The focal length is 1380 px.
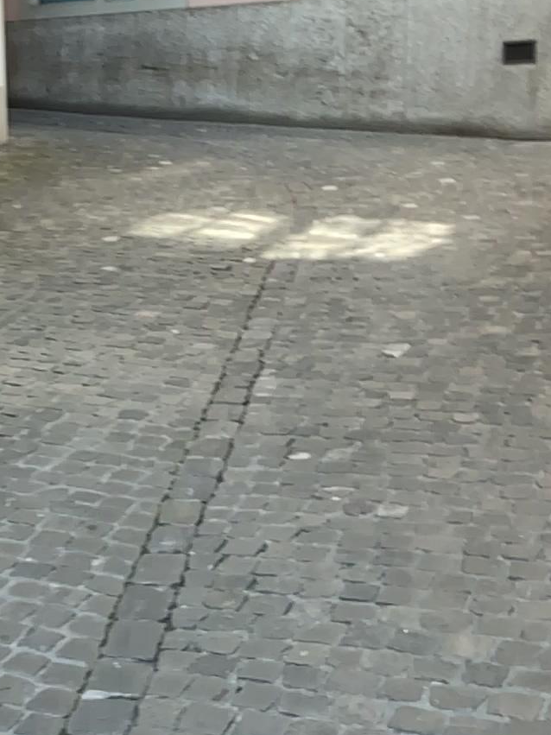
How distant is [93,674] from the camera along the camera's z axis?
292cm

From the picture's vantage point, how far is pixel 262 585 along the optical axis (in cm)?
331

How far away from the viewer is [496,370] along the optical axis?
4850 millimetres

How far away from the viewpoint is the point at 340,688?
2.80m

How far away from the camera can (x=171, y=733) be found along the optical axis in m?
2.68

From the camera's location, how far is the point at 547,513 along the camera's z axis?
11.8 ft

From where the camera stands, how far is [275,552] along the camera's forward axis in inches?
137

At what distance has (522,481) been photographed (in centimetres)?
384
